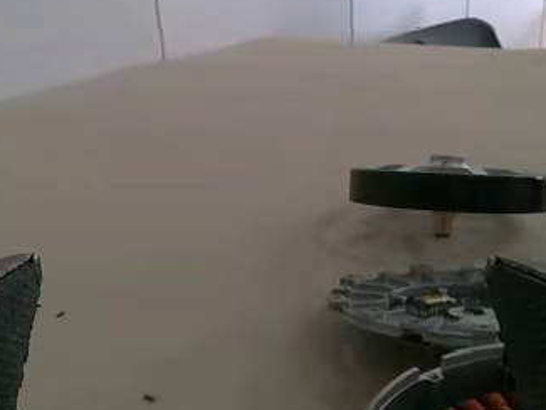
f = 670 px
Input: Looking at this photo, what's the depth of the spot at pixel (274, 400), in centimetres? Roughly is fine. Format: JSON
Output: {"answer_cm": 19}
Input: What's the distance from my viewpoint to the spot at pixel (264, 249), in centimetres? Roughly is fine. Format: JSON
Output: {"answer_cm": 29}
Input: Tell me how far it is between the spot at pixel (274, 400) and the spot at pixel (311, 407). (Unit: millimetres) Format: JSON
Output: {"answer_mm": 11}
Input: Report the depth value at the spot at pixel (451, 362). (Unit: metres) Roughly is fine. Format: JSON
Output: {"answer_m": 0.16}
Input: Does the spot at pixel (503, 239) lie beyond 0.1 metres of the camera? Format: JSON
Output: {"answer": true}
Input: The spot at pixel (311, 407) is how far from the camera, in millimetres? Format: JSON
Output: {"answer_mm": 189}
